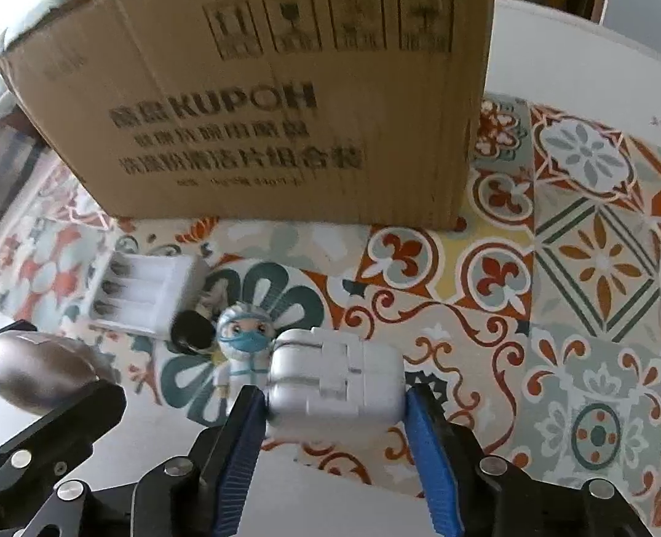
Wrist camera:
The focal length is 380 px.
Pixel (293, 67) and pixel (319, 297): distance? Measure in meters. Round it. 0.11 m
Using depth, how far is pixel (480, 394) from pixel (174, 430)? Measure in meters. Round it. 0.15 m
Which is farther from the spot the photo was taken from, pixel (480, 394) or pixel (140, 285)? Pixel (140, 285)
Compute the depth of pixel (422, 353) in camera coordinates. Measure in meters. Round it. 0.17 m
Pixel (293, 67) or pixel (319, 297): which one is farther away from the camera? Pixel (319, 297)
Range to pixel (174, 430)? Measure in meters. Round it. 0.16 m
